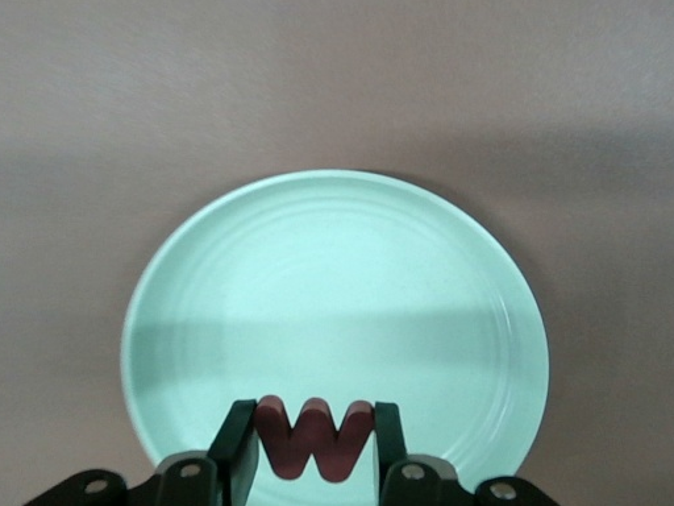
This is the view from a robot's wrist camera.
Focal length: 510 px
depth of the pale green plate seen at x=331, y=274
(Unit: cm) 25.0
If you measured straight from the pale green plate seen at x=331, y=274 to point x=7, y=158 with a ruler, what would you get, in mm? 169
